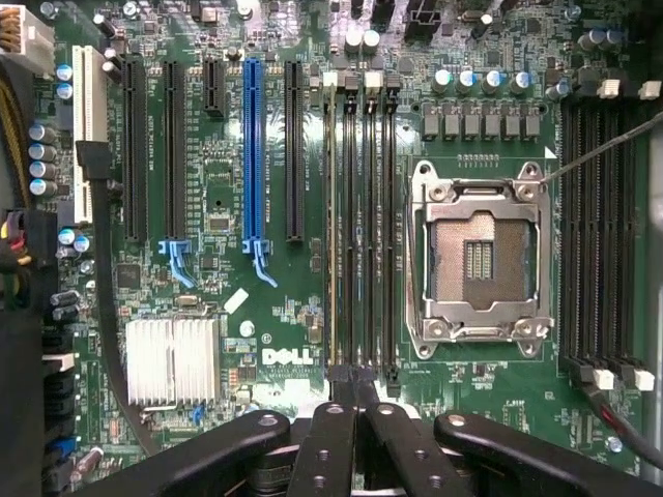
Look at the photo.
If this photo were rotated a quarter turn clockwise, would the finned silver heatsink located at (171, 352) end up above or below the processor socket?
above
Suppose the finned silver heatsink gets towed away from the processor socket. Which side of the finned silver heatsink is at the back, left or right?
right
